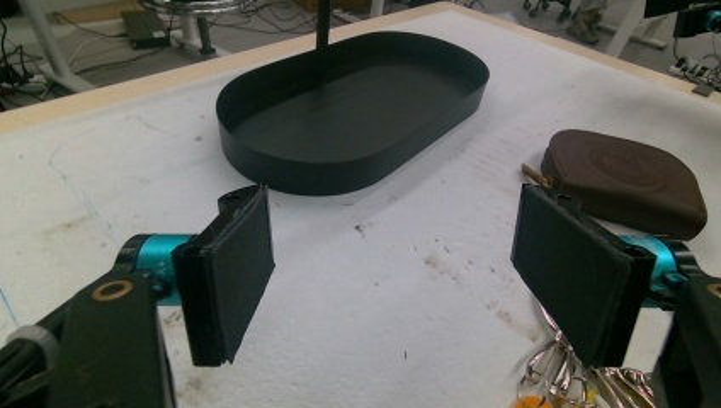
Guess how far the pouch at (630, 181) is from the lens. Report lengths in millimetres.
267 mm
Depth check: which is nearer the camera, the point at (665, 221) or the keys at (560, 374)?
the keys at (560, 374)
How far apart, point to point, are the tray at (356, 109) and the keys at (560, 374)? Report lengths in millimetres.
265 mm
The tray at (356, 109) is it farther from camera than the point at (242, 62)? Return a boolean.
false
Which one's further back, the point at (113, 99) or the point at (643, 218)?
the point at (113, 99)
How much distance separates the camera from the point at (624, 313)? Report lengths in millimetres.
70 mm
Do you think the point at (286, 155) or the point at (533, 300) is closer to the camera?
the point at (533, 300)
